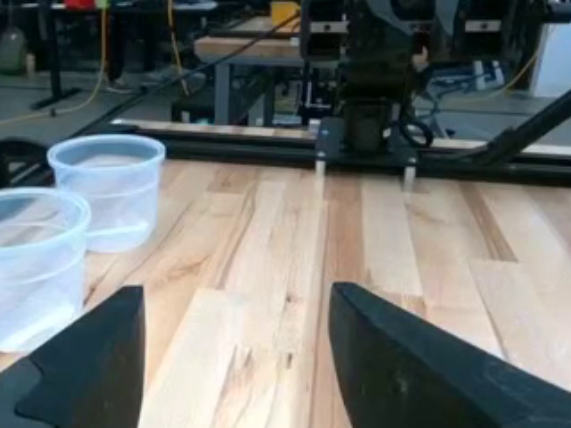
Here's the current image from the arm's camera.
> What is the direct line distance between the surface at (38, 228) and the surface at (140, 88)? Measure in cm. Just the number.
432.1
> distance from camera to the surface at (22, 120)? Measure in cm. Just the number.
383.0
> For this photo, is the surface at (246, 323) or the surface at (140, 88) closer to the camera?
surface at (246, 323)
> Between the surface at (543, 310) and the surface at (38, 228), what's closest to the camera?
surface at (38, 228)
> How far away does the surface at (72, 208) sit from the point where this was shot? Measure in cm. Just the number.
39.6
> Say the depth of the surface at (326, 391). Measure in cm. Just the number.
36.2
